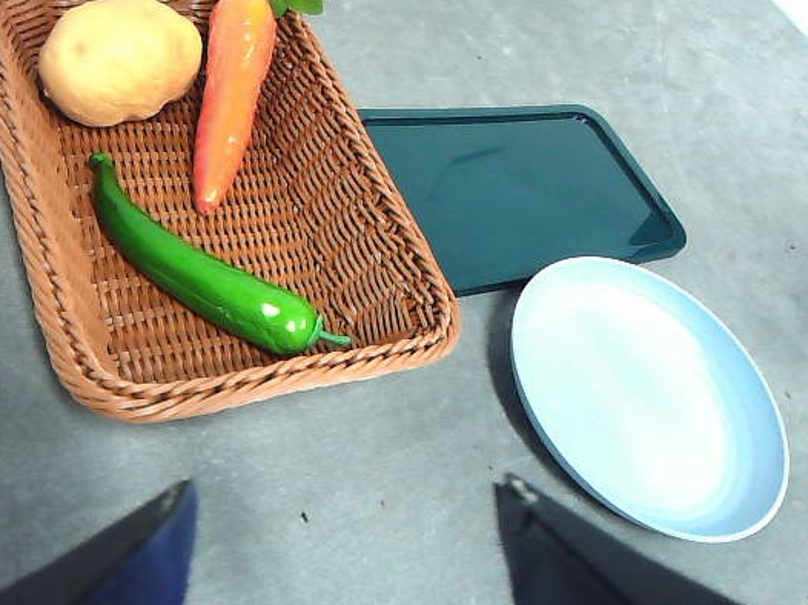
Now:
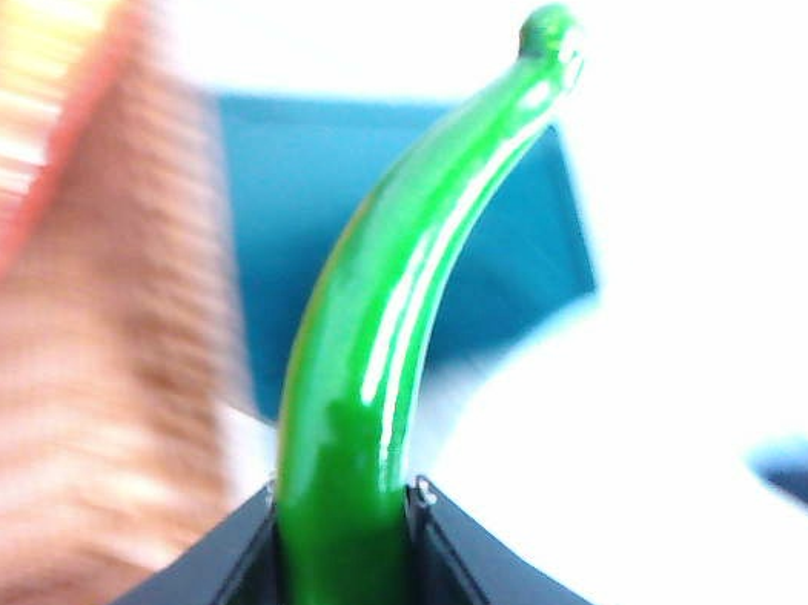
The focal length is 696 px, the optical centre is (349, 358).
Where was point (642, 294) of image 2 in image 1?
[739, 246]
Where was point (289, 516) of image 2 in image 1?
moved
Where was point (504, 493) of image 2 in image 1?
[666, 372]
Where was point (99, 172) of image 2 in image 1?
[347, 135]
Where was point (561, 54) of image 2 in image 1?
out of view
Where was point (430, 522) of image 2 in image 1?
on the gripper
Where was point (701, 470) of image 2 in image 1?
out of view
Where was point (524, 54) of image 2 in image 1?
out of view
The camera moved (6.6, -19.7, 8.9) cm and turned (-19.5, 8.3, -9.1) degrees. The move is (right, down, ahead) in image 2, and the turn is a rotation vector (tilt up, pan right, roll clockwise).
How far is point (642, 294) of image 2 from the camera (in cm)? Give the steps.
In image 1: (739, 246)
Lens distortion: small
With the camera's turn undone = (739, 246) rotated by (19.5, -8.3, 9.1) degrees = (679, 59)
Disparity in y = 59 - 294 = -235 px
Pixels from centre = 59 - 358 = -299 px
Depth = (focal length * move down - pixels from centre * move ahead) / disparity = (696 * (-19.7) - (-299) * 8.9) / (-235) = (-13711.2 - (-2661.1)) / (-235) = -11050.1 / (-235) = 47.0 cm
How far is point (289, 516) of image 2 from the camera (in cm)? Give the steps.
In image 1: it moved, so can't triangulate
Depth by eye ~ 10.8 cm
